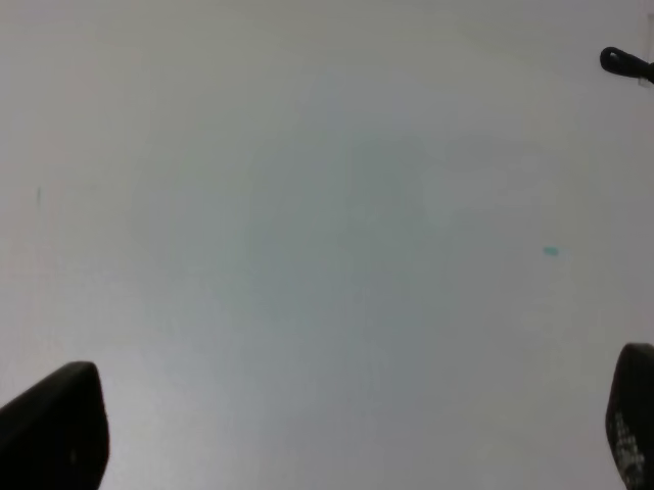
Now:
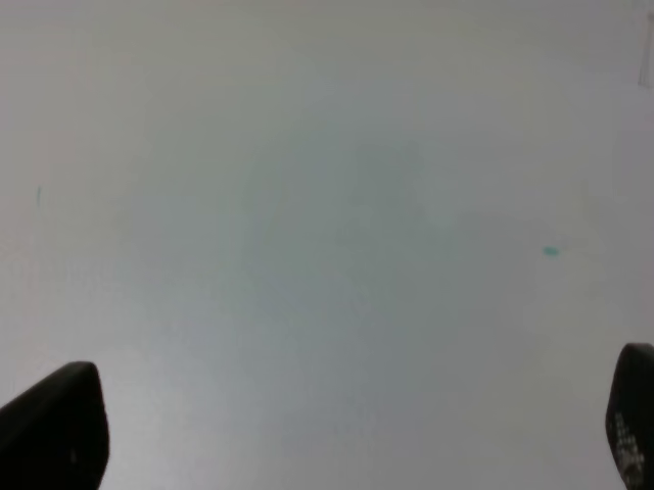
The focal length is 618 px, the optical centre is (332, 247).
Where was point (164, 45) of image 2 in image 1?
[163, 45]
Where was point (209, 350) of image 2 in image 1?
[209, 350]
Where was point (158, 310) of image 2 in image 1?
[158, 310]
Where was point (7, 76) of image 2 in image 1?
[6, 75]
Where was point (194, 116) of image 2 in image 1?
[194, 116]
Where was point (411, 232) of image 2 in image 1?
[410, 232]
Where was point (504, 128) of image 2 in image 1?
[503, 128]
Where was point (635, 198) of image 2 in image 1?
[633, 198]
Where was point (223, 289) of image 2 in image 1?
[222, 289]
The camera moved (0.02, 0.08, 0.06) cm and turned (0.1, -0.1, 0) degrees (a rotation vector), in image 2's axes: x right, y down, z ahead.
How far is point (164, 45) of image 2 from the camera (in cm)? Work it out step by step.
Same point in image 1: (163, 45)
Lens distortion: small
Without the rotation = (163, 45) rotated by (-0.1, 0.1, 0) degrees = (164, 46)
Parallax in y = 46 - 45 = 1 px, too small to triangulate
Depth ≈ 42.0 cm
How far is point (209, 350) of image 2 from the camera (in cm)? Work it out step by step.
Same point in image 1: (209, 350)
Lens distortion: small
Without the rotation = (209, 350) rotated by (-0.1, 0.1, 0) degrees = (210, 351)
Parallax in x = 210 - 209 = 1 px, too small to triangulate
Depth ≈ 32.1 cm
